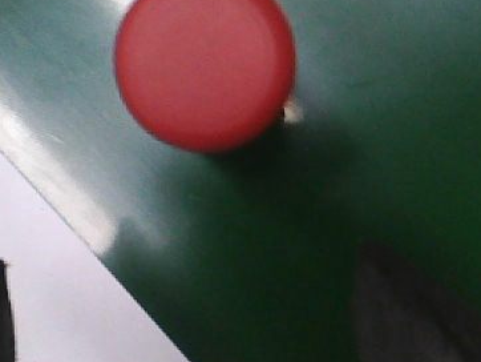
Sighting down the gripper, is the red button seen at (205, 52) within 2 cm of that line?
No
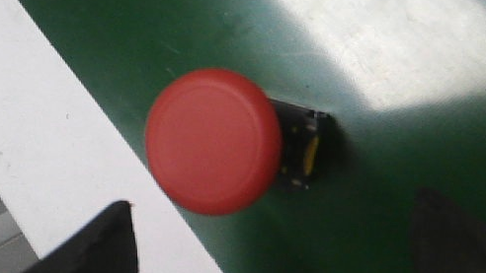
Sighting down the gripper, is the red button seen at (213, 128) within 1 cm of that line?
No
